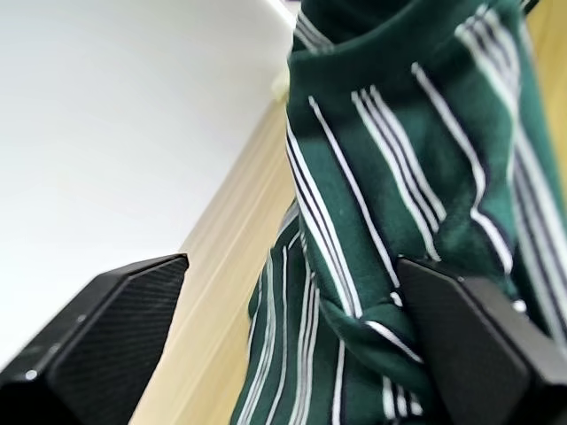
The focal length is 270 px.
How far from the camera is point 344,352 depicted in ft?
0.340

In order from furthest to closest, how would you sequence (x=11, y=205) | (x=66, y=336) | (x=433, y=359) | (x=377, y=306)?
1. (x=11, y=205)
2. (x=377, y=306)
3. (x=433, y=359)
4. (x=66, y=336)

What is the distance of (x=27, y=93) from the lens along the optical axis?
0.483m

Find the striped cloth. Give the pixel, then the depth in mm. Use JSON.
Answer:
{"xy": [380, 176], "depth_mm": 111}

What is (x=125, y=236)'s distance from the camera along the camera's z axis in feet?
1.874

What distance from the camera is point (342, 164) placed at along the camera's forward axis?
0.392 ft

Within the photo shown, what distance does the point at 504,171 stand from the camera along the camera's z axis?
0.288 feet

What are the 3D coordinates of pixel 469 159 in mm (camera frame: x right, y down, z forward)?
(64, -25, 95)

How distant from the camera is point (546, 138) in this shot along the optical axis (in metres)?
0.089

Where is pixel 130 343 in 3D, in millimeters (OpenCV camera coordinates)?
(-37, 27, 64)

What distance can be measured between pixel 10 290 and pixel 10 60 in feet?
1.350

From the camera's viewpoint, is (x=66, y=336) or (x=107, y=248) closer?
(x=66, y=336)

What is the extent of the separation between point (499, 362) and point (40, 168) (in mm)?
674

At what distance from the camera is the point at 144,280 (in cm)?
7.1

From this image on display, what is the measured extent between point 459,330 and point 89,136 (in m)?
0.684

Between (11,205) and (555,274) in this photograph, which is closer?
(555,274)

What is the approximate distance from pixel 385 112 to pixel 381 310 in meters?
0.081

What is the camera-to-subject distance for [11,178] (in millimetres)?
463
